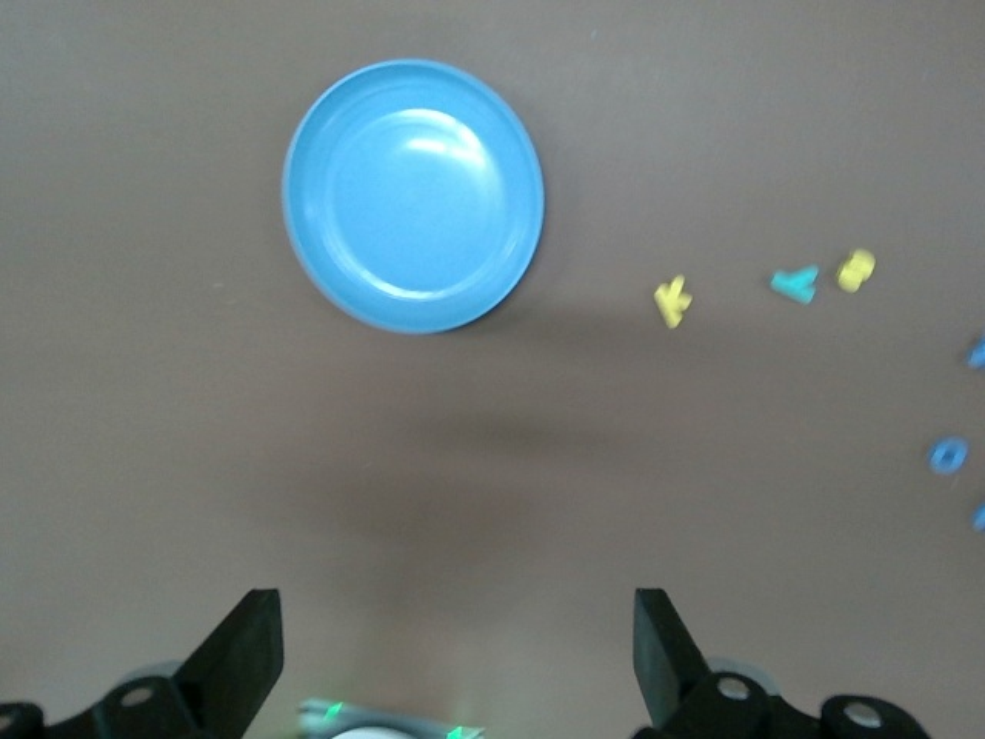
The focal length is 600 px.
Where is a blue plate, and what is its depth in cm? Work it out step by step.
Location: (414, 196)
Edge pixels: (413, 60), (413, 333)
Size in the image = 333 - 60 = 273 px
True size: about 19.9 cm
Distance = focal length * true size / size in the image = 600 * 19.9 / 273 = 43.7 cm
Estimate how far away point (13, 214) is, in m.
0.502
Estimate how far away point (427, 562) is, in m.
0.564
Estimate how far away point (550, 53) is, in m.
0.431
